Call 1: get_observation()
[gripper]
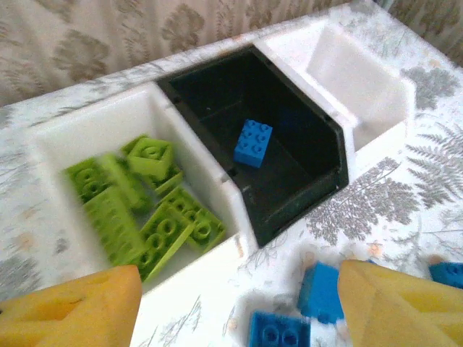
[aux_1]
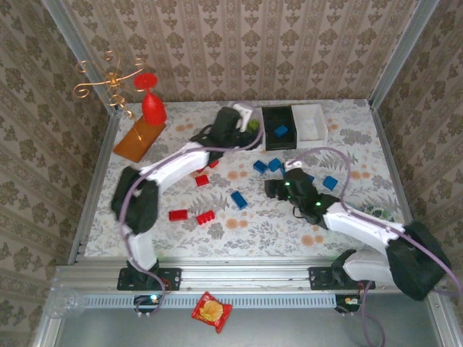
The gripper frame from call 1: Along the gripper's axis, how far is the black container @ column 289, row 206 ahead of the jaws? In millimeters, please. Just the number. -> 148
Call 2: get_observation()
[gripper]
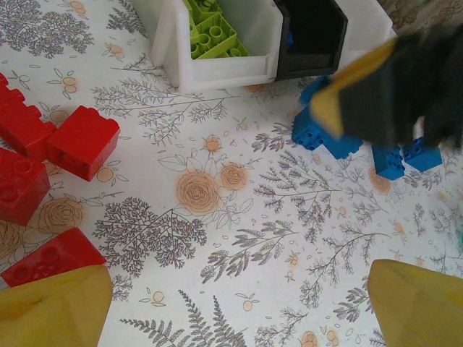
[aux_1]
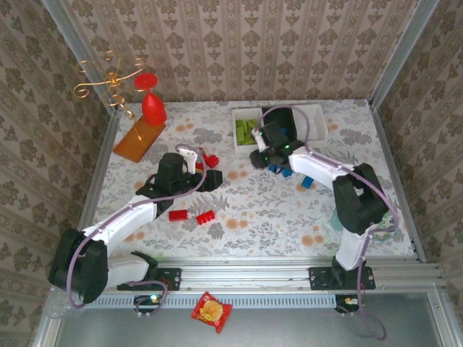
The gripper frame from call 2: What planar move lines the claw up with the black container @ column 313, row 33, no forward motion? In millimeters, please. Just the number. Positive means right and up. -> [+107, +79]
